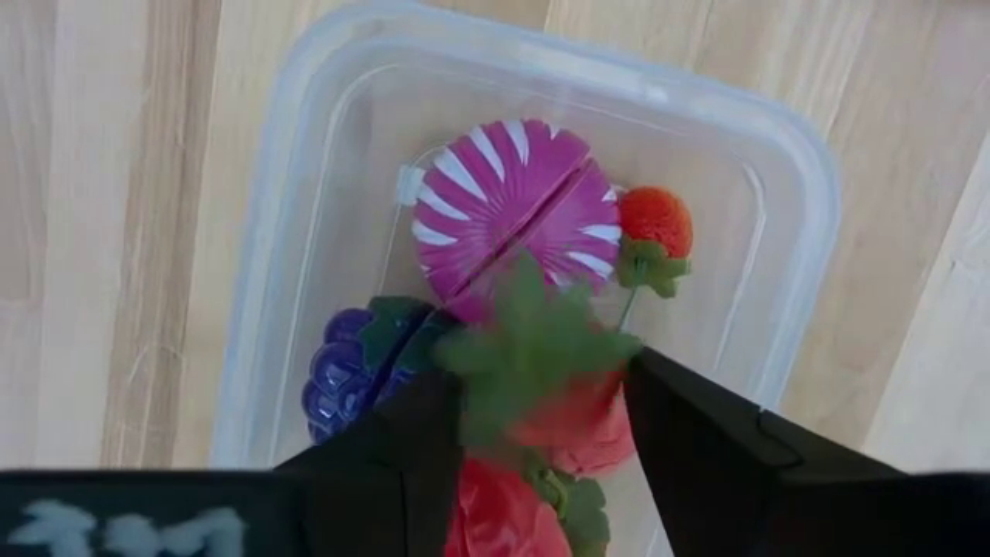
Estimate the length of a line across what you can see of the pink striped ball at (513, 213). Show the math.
True span ~ 5.1 cm
Edge pixels: (415, 240), (615, 187)
Span in pixels = sqrt((615 - 415)**2 + (240 - 187)**2) = 207 px
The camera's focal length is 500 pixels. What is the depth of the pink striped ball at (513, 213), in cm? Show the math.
Depth = focal length * true span / span in pixels = 500 * 5.1 / 207 = 12.3 cm
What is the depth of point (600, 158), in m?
0.154
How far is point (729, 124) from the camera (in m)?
0.153
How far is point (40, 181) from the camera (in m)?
0.155
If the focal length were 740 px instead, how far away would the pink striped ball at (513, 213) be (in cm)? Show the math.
Depth = focal length * true span / span in pixels = 740 * 5.1 / 207 = 18.2 cm
